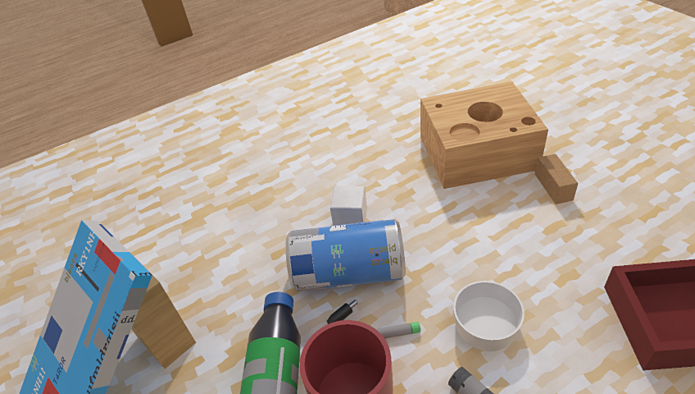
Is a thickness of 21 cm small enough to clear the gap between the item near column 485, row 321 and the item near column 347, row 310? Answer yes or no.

No

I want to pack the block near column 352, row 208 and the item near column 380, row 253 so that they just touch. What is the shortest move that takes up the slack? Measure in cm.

Around 3 cm

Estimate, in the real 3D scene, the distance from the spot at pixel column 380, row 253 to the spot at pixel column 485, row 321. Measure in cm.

Around 13 cm

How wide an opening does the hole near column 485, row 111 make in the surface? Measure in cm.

Around 4 cm

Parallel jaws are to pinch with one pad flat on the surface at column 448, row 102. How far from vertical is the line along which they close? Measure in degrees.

Around 0 deg

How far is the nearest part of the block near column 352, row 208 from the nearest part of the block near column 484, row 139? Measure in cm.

Around 10 cm

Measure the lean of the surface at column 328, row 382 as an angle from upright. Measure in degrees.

Around 89 deg

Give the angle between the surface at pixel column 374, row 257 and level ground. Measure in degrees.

Around 49 deg

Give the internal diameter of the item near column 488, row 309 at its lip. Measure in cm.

Around 6 cm

